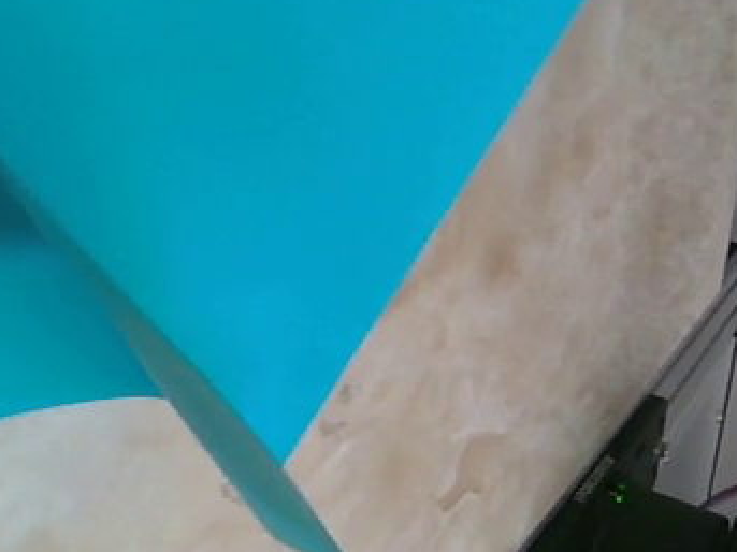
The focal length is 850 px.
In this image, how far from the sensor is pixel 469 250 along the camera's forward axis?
27.1 cm

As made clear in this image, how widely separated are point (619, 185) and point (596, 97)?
0.058m

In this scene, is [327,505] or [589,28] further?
[589,28]

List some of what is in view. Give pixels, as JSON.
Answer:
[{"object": "paper", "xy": [222, 80]}]

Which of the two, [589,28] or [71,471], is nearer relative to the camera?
[71,471]

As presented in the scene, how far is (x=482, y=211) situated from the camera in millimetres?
273

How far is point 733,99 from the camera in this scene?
504 millimetres

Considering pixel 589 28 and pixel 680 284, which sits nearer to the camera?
pixel 589 28

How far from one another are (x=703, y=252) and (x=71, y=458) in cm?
45.6

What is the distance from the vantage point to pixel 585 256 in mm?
358

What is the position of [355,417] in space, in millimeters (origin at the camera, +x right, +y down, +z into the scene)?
(-4, 40, 238)

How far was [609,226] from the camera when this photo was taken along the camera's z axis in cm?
37.5

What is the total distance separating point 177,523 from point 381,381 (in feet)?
0.260

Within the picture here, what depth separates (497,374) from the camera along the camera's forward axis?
1.020 ft

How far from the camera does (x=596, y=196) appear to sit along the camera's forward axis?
0.354 meters

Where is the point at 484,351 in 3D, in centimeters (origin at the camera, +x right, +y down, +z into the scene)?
(4.1, 2.7, 29.7)

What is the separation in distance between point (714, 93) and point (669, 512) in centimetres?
22.5

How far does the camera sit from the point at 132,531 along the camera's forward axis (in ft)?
0.573
